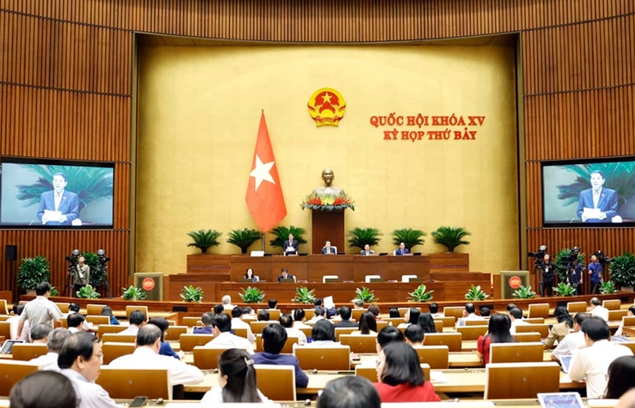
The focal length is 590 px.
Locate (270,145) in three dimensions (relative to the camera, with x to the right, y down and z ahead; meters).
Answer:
(-1.23, -1.53, 15.67)

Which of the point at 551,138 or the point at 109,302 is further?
the point at 551,138

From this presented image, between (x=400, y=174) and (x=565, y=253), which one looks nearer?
(x=565, y=253)

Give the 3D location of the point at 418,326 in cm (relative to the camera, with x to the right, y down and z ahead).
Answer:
(77, 93, 449)

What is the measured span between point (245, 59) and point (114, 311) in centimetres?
799

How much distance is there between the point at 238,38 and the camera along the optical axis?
15.7 m

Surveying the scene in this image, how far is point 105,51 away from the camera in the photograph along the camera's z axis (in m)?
14.8

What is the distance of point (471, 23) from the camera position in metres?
15.5

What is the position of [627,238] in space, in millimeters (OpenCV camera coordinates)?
(7168, 806, 13655)

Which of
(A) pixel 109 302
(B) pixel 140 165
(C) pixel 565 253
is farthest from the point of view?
(B) pixel 140 165

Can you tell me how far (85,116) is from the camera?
14475 millimetres

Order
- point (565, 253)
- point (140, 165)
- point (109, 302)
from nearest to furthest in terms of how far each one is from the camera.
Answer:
point (109, 302)
point (565, 253)
point (140, 165)

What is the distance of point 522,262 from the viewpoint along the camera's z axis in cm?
1550

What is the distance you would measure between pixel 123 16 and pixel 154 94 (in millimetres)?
2127

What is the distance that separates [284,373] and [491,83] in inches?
563

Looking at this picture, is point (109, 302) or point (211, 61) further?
point (211, 61)

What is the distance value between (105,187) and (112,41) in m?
3.62

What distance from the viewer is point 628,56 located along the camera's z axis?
45.7 feet

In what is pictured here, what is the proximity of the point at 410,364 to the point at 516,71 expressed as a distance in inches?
584

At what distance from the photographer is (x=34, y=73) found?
13887 mm

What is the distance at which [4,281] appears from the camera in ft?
43.3

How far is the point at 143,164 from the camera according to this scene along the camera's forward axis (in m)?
16.0

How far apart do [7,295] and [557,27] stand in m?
14.3
